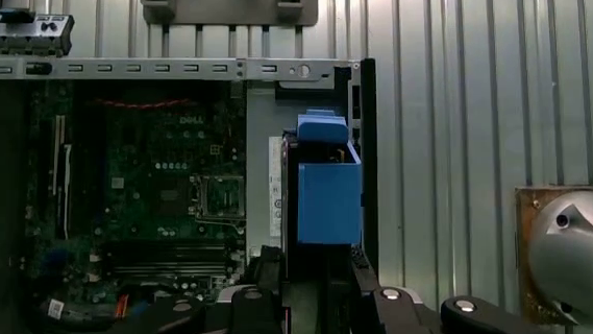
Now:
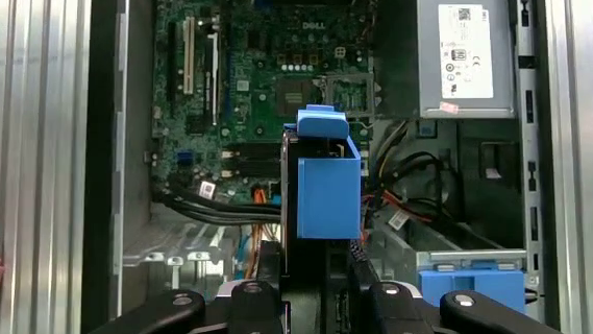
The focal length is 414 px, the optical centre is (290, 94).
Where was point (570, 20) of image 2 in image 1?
[464, 107]
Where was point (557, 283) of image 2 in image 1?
out of view
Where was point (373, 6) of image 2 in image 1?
hidden
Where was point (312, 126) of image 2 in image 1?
moved
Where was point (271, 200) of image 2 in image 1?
[134, 309]
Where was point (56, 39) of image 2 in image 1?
out of view
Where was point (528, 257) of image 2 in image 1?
out of view
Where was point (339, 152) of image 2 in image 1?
on the gripper
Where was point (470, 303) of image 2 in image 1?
on the gripper
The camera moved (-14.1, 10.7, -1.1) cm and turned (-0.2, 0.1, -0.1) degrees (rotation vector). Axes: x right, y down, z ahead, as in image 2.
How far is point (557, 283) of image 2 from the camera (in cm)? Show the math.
In image 1: out of view, so can't triangulate
Depth: about 31.3 cm
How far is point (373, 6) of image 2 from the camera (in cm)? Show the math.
In image 1: hidden, so can't triangulate
Depth: about 47.5 cm
